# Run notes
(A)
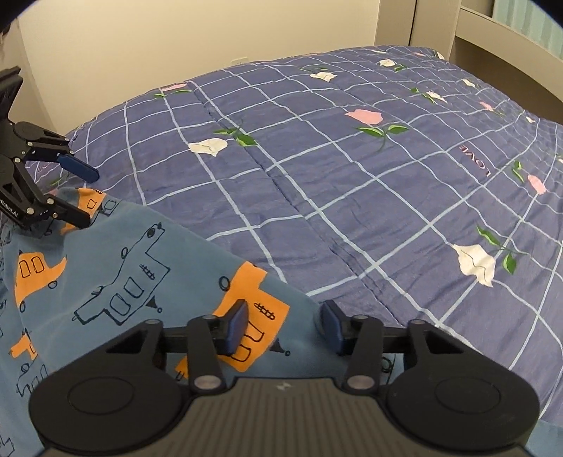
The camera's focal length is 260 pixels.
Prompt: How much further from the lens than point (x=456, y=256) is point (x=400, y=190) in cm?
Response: Roughly 4.4 cm farther from the camera.

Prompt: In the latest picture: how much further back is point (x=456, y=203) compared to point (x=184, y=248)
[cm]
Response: 3.6 cm more distance.

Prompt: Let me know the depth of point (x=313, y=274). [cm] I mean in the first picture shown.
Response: 18.2 cm or so.

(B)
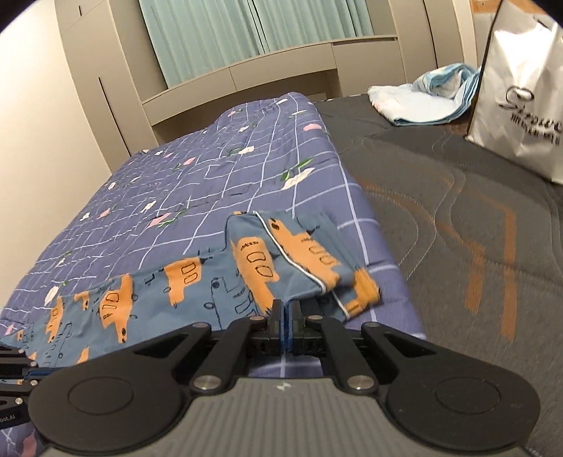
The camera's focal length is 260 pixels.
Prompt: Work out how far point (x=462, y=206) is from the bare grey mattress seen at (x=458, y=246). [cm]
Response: 9.4 cm

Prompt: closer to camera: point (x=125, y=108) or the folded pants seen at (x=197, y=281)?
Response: It's the folded pants seen at (x=197, y=281).

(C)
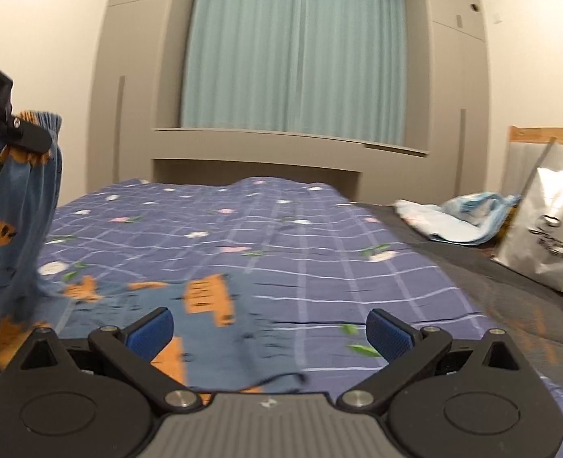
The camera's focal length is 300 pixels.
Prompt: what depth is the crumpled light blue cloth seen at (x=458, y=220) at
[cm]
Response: I'd estimate 98.6 cm.

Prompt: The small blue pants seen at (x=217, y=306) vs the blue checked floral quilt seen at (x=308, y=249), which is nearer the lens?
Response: The small blue pants, it seems.

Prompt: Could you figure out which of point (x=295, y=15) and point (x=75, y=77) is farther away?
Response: Point (x=295, y=15), I'd say.

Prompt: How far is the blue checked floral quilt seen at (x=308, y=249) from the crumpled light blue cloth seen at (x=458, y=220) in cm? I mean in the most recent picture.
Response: Estimated: 77.1 cm.

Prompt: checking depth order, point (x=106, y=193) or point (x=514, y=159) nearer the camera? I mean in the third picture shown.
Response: Going with point (x=106, y=193).

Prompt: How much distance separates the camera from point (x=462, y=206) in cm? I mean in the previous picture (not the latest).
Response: The camera is 30.4 cm from point (x=462, y=206).

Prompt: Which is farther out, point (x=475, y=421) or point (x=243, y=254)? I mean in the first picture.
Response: Point (x=243, y=254) is deeper.

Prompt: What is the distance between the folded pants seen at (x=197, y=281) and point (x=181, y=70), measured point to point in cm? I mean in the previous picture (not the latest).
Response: roughly 229.8 cm

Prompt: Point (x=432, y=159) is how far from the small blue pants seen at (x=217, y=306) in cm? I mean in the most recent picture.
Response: ~204.2 cm

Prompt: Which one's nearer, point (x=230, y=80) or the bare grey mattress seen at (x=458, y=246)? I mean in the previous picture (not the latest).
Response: The bare grey mattress seen at (x=458, y=246), it seems.

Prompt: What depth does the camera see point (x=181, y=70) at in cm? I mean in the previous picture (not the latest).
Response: Maybe 176.2 cm.

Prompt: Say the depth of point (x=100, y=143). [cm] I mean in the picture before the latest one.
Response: Its depth is about 166.5 cm.

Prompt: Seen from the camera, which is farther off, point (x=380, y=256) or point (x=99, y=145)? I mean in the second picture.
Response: Point (x=99, y=145) lies farther out.

